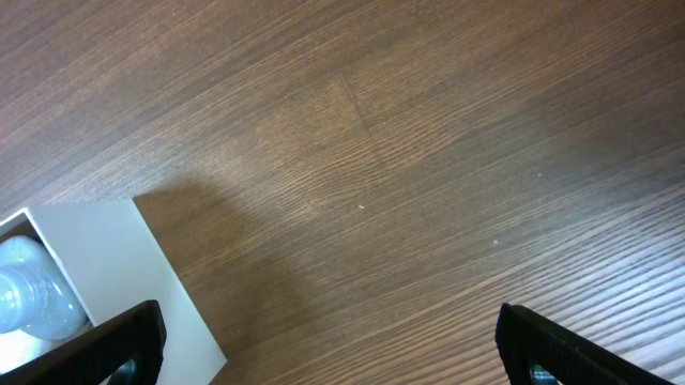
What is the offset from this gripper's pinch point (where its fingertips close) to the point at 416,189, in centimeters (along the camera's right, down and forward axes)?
(6.8, -3.6, 21.2)

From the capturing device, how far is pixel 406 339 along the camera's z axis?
12.29 inches

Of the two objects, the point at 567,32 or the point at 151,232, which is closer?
the point at 567,32

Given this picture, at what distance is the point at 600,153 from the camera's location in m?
0.29

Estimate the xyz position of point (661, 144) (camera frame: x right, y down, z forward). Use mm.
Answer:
(267, -38, 284)

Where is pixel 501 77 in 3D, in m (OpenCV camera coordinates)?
(0.139, -0.097, 0.296)

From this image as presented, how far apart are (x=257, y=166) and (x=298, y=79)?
0.286 feet

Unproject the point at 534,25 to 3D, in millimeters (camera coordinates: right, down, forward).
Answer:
(165, -141, 291)

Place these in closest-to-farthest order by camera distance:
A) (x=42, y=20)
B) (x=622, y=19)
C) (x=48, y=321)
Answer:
(x=48, y=321) → (x=622, y=19) → (x=42, y=20)

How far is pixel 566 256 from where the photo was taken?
29.5cm

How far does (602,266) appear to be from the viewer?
29.3cm

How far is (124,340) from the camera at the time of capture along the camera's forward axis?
0.248ft

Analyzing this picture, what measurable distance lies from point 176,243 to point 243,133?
0.409 ft

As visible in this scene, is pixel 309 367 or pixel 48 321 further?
pixel 309 367

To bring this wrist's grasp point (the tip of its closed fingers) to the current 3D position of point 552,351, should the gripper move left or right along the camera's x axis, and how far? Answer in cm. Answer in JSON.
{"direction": "right", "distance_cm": 4.6}

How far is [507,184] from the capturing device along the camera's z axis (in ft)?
0.98

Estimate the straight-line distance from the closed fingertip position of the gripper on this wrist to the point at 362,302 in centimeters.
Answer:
23.1

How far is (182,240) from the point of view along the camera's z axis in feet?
1.09

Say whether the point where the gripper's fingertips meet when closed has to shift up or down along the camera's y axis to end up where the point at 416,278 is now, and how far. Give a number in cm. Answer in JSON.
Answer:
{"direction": "down", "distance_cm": 4.3}

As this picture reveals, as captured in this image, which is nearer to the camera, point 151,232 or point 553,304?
point 553,304

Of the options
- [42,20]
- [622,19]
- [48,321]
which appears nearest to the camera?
[48,321]

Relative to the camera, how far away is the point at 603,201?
0.29 m

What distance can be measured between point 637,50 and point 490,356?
286 mm

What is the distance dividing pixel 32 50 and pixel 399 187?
1.258 ft

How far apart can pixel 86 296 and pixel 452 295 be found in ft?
0.93

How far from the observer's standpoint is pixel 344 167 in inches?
12.30

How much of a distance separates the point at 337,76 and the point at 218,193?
0.15 metres
